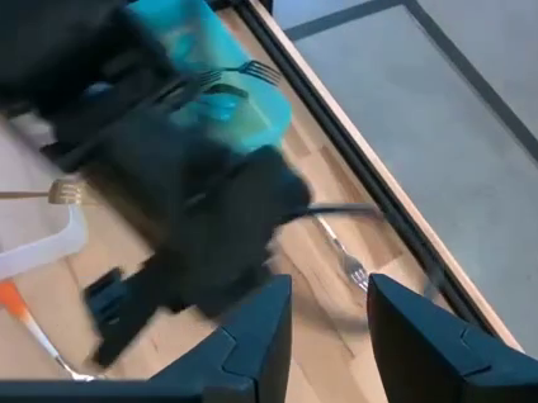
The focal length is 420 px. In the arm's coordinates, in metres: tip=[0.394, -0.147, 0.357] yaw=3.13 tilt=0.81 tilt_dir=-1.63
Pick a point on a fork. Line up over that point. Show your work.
Fork: at (354, 270)
Going straight down, the gripper lands at: (295, 388)
Offset right in the picture ~ 0.068 m
Offset up in the picture ~ 0.130 m
Picture right, in the arm's axes = (cos(yaw), sin(yaw)) = (cos(3.13), sin(3.13)) = (-1.000, 0.012)
Picture up, in the arm's axes = (-sin(yaw), cos(yaw)) = (-0.012, -1.000)
Move = offset right * picture right + offset up * picture up = 0.068 * (-1.000, 0.012) + 0.130 * (-0.012, -1.000) = (-0.070, -0.129) m
Target = tip + move = (0.394, -0.147) + (-0.070, -0.129) = (0.324, -0.276) m
Length of the move = sqrt((-0.070)**2 + (-0.129)**2) = 0.147 m
Lined up already (within 0.02 m)? 0.147 >= 0.02, so no
